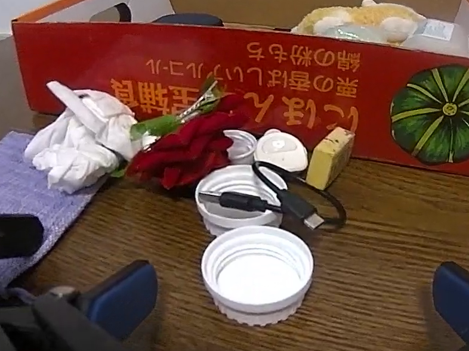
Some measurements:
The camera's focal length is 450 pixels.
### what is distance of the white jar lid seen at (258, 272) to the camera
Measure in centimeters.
about 16.3 cm

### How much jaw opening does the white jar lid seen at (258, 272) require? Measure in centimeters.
about 4.0 cm

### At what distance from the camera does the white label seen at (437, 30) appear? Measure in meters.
about 0.261 m

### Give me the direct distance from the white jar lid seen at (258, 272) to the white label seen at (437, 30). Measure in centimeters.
about 18.8 cm

